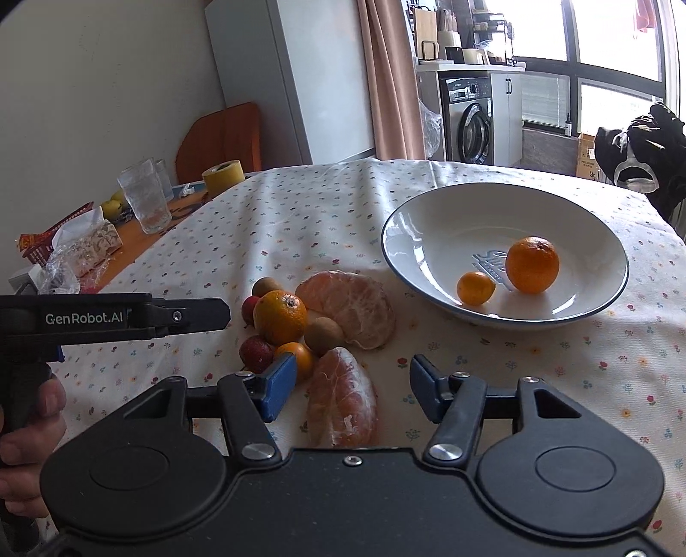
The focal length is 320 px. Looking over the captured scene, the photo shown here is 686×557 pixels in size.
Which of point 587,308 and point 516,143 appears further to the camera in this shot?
point 516,143

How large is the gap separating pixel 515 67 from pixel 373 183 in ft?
7.683

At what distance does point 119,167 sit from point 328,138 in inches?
34.23

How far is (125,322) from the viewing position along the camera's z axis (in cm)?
10.8

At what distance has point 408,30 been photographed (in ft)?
3.257

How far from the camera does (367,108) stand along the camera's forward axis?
44.24 inches

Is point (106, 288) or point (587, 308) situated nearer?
point (587, 308)

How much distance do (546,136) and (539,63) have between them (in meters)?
0.657

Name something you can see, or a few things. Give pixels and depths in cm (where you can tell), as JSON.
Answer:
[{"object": "small orange", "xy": [299, 357]}, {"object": "yellow tape roll", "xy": [223, 178], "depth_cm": 54.4}, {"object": "white bowl", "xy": [428, 223], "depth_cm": 29.5}]

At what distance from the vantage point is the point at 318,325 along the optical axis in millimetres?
211

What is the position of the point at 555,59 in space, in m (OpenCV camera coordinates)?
(1.626, -1.790, 1.693)

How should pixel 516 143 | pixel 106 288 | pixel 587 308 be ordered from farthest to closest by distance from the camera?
pixel 516 143
pixel 106 288
pixel 587 308

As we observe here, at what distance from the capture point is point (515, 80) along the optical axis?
1.876 meters

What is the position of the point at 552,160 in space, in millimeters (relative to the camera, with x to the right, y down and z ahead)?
(1664, -1022, 2137)

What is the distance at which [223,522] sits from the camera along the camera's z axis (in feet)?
0.121

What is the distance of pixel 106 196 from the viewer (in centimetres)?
97.7

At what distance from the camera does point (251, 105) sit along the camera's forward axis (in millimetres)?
1042

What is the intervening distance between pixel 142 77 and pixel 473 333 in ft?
4.826
